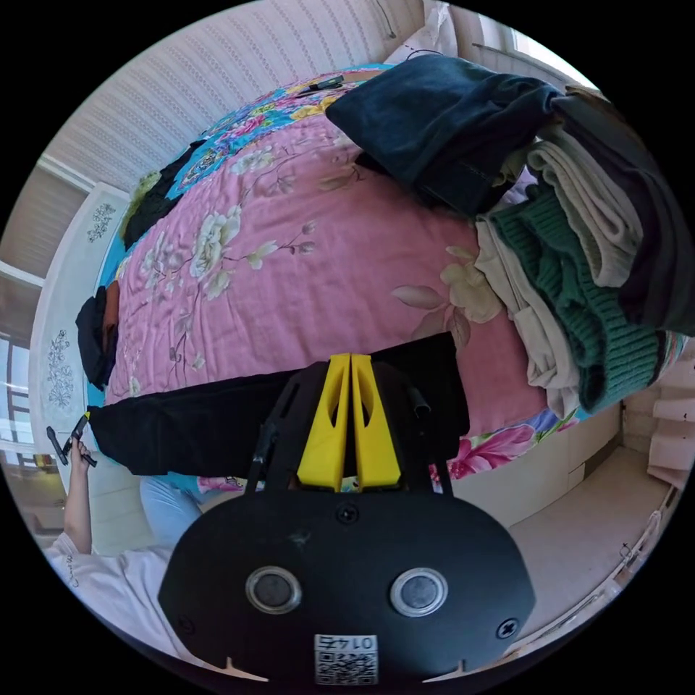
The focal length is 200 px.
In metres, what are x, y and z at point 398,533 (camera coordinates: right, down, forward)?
(0.012, 0.044, 0.038)

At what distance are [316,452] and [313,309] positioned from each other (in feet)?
0.58

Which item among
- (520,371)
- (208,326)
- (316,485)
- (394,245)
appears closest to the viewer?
(316,485)

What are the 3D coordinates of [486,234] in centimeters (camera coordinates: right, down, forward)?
(15.5, -13.8, 17.6)

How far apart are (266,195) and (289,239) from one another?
14.0 cm

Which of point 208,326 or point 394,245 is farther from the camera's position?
point 208,326

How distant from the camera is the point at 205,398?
9.75 inches

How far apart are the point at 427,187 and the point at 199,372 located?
0.39 metres

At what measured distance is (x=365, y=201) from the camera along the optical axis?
0.732 feet

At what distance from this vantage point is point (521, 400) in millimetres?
164

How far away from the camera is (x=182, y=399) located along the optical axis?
259mm

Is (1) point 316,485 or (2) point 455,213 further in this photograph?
(2) point 455,213

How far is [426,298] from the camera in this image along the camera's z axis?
0.19 m

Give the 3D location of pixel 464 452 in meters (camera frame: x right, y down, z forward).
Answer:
(0.130, 0.110, 0.193)

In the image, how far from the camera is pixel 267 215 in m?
0.26

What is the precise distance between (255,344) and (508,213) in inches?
12.91

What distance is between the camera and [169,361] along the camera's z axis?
28.3 cm

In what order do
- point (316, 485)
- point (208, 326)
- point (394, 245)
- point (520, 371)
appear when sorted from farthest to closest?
point (208, 326) > point (394, 245) > point (520, 371) > point (316, 485)

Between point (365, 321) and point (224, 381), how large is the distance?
20.0cm

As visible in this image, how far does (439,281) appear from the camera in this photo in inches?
7.61

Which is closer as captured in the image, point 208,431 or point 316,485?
point 316,485

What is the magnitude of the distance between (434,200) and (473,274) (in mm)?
106

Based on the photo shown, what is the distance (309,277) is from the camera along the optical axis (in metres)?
0.22
